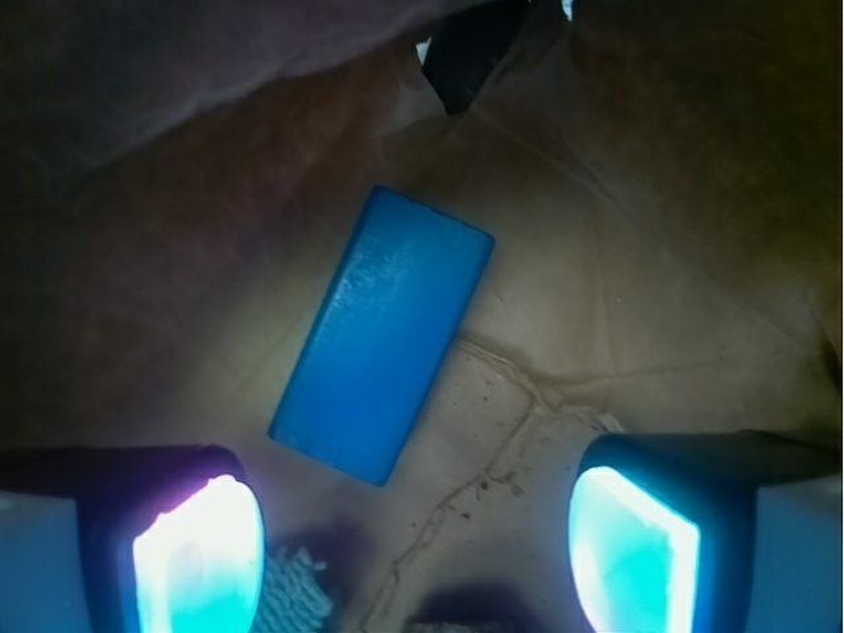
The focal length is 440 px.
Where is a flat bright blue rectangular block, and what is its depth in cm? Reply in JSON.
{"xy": [383, 332], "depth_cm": 9.5}
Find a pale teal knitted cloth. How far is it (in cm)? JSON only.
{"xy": [294, 591], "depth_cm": 10.4}
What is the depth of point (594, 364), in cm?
11.3
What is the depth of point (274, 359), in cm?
11.3
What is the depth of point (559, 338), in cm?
11.4
